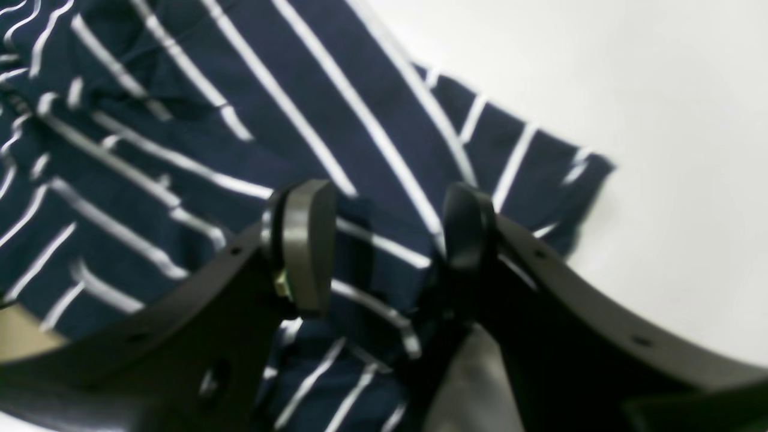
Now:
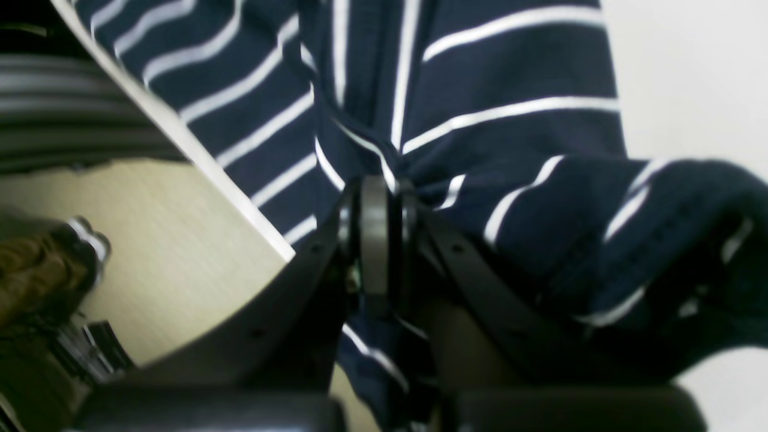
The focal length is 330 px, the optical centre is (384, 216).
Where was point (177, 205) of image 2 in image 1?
hidden
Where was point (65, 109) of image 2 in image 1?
out of view
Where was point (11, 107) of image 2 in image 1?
out of view
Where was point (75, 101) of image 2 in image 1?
out of view
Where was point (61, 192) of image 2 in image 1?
out of view
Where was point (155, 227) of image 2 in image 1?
hidden
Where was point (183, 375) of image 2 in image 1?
on the gripper
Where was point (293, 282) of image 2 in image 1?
on the gripper
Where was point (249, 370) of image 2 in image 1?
on the gripper
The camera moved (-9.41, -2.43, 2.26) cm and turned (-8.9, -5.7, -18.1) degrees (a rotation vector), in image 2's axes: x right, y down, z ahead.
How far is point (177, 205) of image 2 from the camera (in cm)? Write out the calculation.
In image 1: hidden, so can't triangulate
Depth by eye ~ 106.2 cm
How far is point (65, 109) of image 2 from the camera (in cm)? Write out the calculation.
In image 1: out of view, so can't triangulate
Depth by eye ~ 24.9 cm
